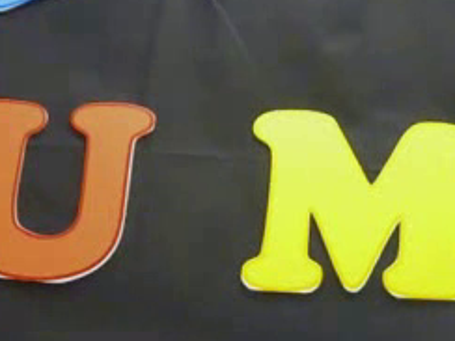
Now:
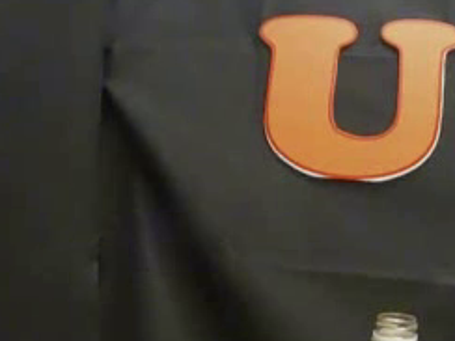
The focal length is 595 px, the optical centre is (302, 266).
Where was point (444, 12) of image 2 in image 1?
[142, 91]
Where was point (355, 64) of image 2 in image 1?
[42, 154]
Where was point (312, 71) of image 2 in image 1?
out of view
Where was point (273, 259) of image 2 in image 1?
out of view
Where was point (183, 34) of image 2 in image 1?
out of view
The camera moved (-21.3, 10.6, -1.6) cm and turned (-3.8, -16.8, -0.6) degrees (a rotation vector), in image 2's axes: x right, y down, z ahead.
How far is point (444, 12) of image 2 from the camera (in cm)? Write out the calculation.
Same point in image 1: (142, 91)
Lens distortion: too large to triangulate
Depth ≈ 83.6 cm
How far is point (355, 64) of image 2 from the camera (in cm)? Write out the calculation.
Same point in image 1: (42, 154)
Lens distortion: too large to triangulate
Depth ≈ 85.0 cm
